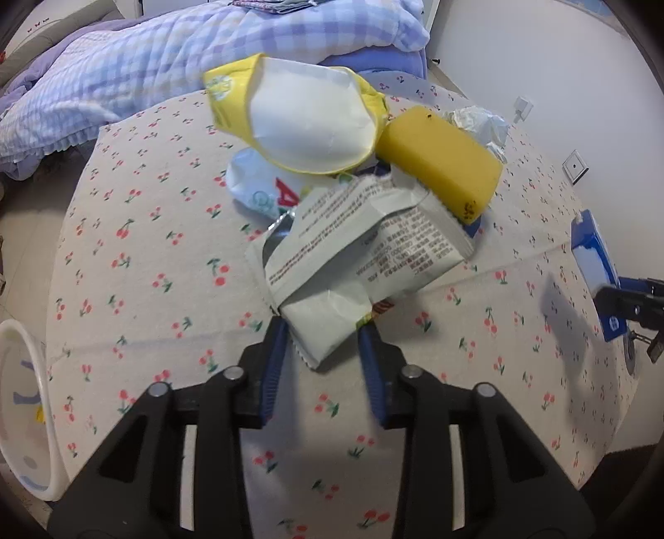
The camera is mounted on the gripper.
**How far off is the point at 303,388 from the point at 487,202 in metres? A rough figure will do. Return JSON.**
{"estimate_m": 0.15}

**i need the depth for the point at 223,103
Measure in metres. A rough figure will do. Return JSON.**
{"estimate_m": 0.10}

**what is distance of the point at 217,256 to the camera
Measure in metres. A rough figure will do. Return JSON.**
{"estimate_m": 0.15}

